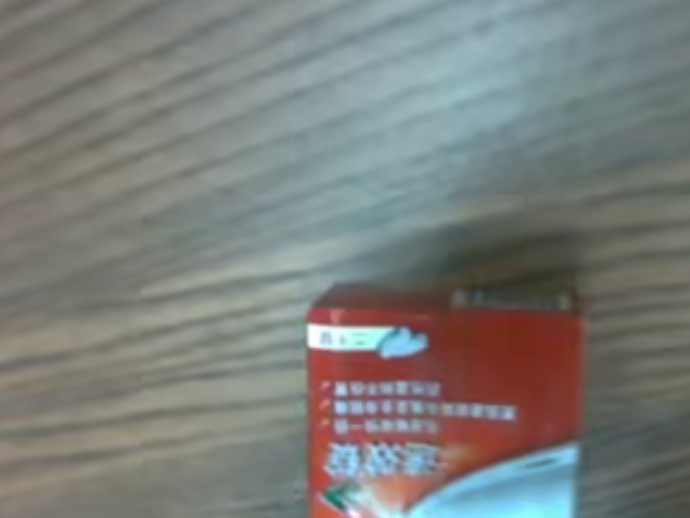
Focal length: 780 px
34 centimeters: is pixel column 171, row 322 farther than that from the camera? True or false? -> false
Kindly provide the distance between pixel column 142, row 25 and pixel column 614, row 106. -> 13.3 centimeters
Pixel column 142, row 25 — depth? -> 23.0 centimeters
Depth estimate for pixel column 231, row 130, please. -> 22.8 centimeters
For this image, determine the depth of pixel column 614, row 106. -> 20.7 centimeters
